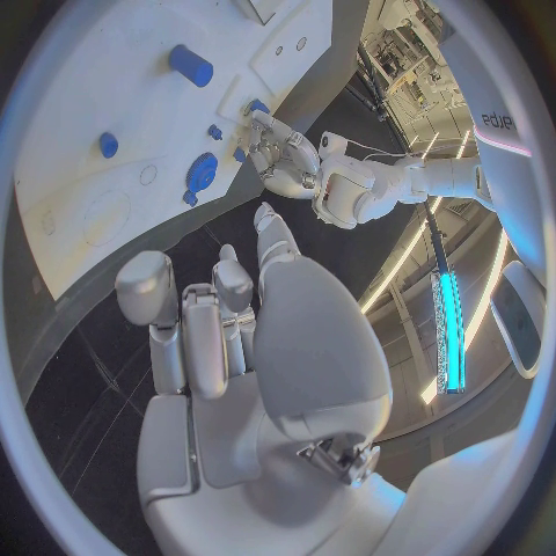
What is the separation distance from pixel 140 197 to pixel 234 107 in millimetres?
156

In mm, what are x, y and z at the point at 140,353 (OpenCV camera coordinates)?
(-569, 263, 498)

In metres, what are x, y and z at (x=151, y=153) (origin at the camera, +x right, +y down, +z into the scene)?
(-0.126, -0.103, 0.112)

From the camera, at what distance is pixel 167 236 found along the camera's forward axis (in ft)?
0.895

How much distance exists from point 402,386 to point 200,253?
3249mm

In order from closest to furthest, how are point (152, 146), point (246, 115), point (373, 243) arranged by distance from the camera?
point (152, 146)
point (246, 115)
point (373, 243)

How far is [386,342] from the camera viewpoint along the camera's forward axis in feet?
7.092

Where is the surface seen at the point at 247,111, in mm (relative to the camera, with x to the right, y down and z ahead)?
(-40, -208, 189)

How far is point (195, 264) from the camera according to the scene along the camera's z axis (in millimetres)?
789

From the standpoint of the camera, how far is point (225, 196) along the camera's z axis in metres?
0.409

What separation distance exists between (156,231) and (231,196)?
0.274 m

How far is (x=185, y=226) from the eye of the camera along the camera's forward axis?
324 mm

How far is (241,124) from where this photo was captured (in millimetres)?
213

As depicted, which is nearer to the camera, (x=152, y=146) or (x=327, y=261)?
(x=152, y=146)

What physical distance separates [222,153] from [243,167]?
140 millimetres

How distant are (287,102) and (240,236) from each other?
29.47 inches

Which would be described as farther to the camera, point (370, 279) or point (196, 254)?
point (370, 279)

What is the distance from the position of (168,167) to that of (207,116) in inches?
2.84

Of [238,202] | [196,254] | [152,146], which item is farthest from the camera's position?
[196,254]

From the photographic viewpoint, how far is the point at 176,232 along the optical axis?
0.297 meters

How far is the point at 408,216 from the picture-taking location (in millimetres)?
1081

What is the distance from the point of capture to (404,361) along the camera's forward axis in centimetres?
197.4

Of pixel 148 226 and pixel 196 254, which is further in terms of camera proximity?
pixel 196 254
